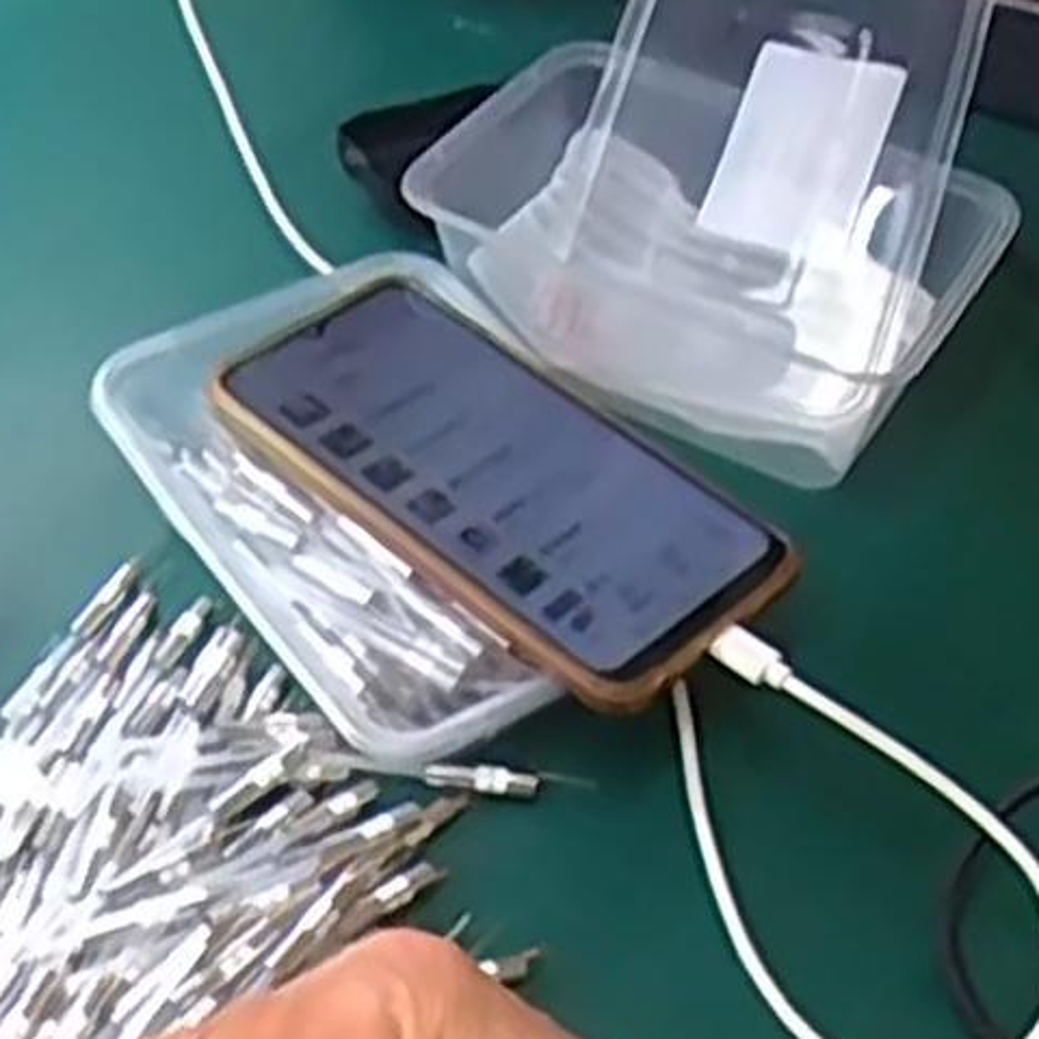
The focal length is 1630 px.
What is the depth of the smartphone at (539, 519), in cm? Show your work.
Edge pixels: (290, 327), (713, 643)
Actual size parallel to the image plane ≈ 14.6 cm
Size in pixels = √((713 − 290)² + (643 − 327)²) = 528 px
Distance = focal length × actual size / size in pixels = 1630 × 14.6 / 528 = 45.1 cm
